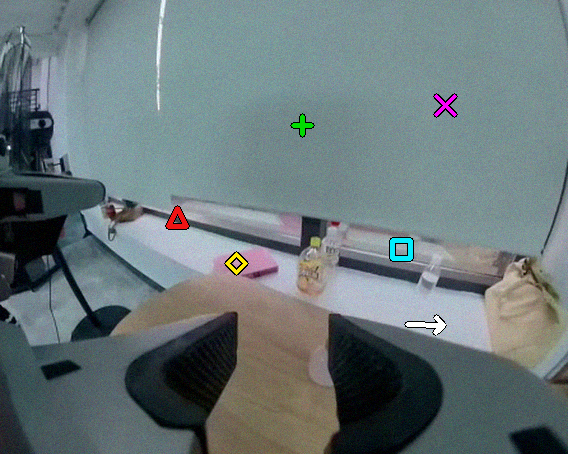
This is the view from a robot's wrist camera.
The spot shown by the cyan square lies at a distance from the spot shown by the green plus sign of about 68.3 centimetres.
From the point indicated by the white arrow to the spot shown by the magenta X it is 68.6 centimetres.
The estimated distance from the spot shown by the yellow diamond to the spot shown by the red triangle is 68.5 centimetres.
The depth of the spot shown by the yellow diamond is 76.9 centimetres.
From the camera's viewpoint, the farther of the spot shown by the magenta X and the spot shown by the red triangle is the spot shown by the red triangle.
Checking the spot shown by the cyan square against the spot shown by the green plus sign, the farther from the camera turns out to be the spot shown by the cyan square.
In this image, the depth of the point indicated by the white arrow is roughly 49.1 centimetres.
